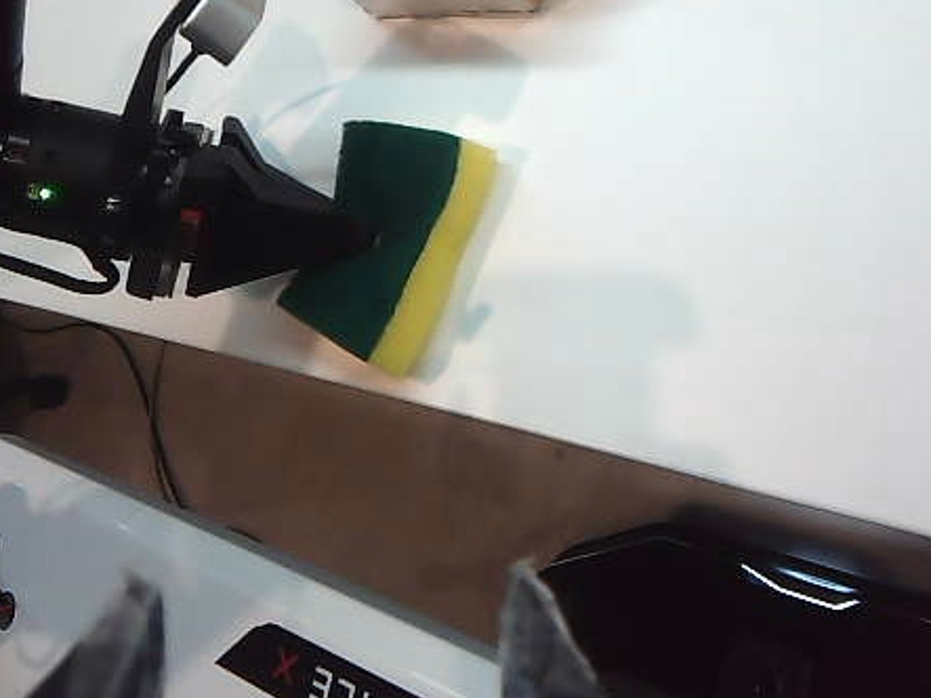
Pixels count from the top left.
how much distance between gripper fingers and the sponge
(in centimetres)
31.0 centimeters
